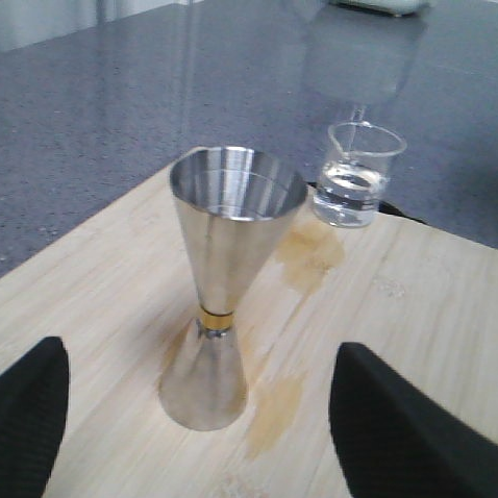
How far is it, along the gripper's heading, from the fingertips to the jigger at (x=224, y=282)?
Approximately 6.6 cm.

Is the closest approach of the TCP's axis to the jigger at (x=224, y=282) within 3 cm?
Yes.

